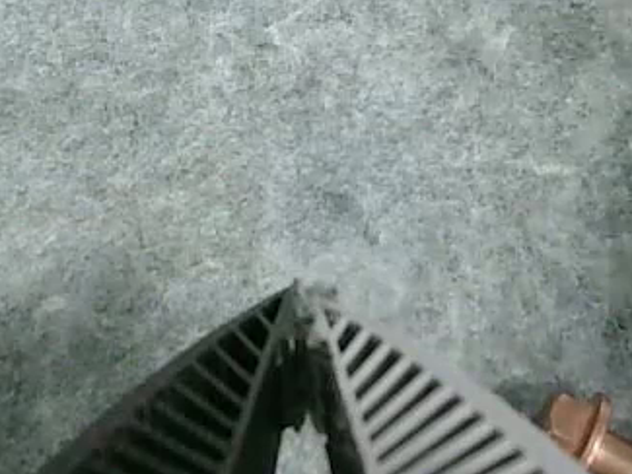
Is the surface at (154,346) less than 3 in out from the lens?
No
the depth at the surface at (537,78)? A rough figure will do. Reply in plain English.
8 in.
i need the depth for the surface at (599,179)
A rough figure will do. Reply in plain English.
About 8 in.
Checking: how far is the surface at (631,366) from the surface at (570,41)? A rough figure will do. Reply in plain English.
It comes to 3 in.
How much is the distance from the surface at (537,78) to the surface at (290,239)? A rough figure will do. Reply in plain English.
About 3 in.
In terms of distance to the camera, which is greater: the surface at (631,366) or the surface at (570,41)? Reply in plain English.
My answer is the surface at (570,41).
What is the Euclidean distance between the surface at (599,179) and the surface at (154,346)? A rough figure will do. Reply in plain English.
About 4 in.
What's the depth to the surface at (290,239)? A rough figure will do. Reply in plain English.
The camera is 7 in from the surface at (290,239).
